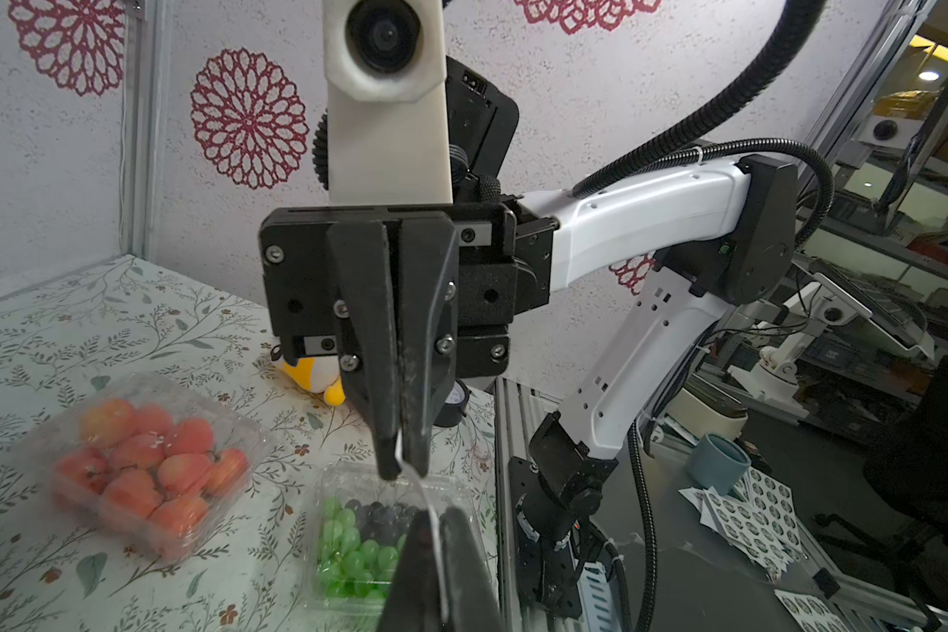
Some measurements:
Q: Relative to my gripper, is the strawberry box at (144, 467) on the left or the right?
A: The strawberry box at (144, 467)? left.
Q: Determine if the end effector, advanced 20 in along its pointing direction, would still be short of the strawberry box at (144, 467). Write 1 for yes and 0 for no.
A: 0
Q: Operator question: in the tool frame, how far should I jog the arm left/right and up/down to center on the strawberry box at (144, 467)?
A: The gripper should go 10.3 in left and 7.7 in down.
